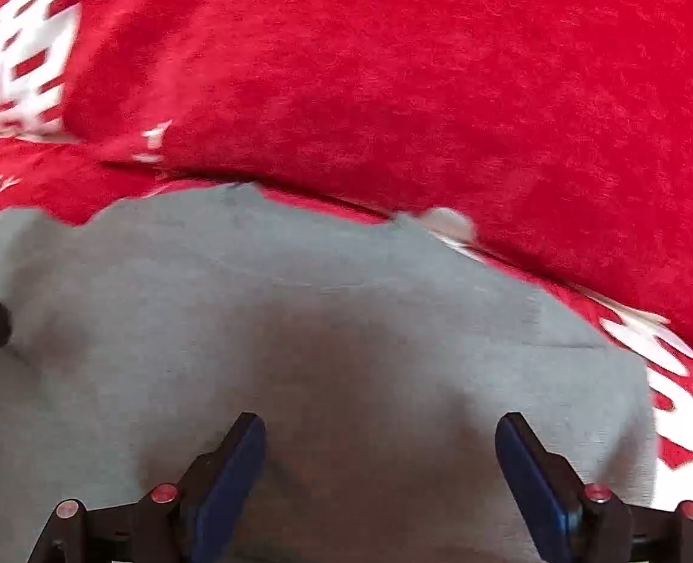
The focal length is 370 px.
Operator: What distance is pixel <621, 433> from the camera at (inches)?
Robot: 6 in
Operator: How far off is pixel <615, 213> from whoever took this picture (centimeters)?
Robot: 17 cm
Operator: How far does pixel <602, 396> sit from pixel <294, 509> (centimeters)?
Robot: 17 cm
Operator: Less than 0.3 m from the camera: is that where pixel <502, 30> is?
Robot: yes
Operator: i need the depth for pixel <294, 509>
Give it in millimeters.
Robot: 108 mm
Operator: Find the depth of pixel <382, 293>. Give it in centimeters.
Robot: 20 cm
